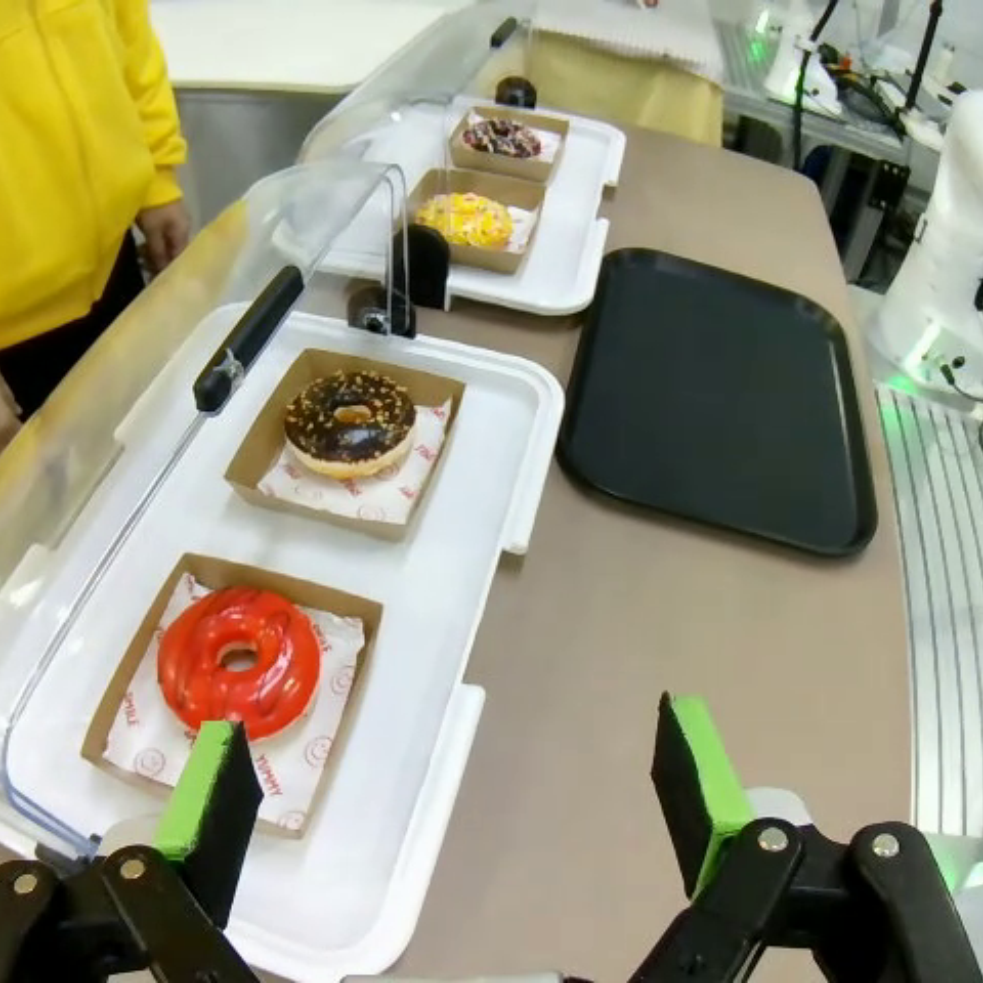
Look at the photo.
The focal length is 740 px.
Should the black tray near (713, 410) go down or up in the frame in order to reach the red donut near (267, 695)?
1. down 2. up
1
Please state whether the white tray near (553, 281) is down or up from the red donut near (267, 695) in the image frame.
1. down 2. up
2
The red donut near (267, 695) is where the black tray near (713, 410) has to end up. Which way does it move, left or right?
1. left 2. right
1
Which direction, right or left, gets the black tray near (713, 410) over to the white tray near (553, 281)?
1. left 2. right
1
